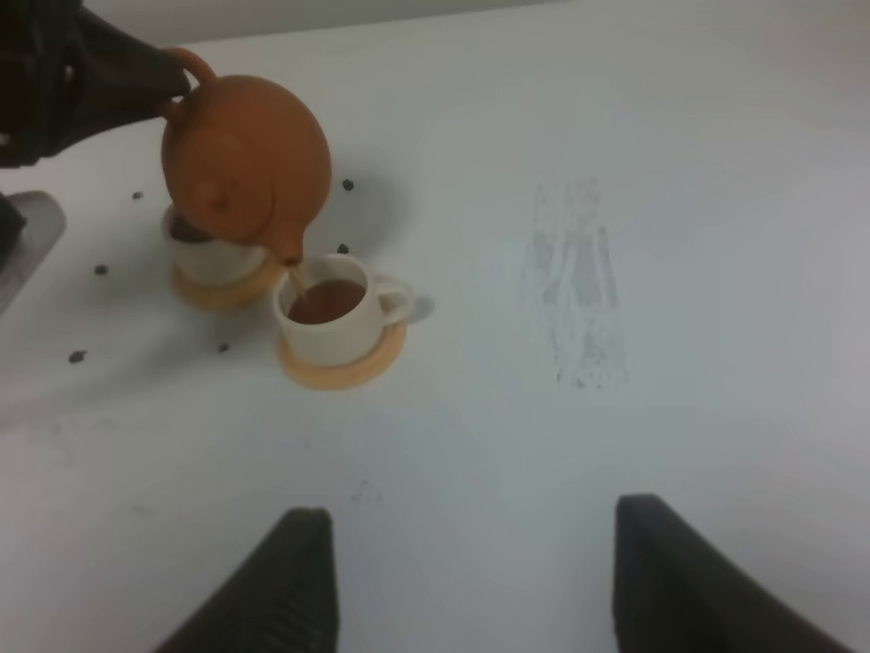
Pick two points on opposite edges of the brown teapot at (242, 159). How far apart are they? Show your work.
Real size ≈ 7.7 cm
Endpoints: (165, 128), (327, 193)
Size in pixels = √((327 - 165)² + (193 - 128)²) = 175 px
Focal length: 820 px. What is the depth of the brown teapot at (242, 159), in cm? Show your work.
Distance from the camera = focal length · real size / size in pixels = 820 · 7.7 / 175 = 36.1 cm
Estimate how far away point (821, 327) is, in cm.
43.1
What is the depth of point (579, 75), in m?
0.608
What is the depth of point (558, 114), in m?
0.580
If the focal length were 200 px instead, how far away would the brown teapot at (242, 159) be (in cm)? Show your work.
Distance from the camera = focal length · real size / size in pixels = 200 · 7.7 / 175 = 8.8 cm
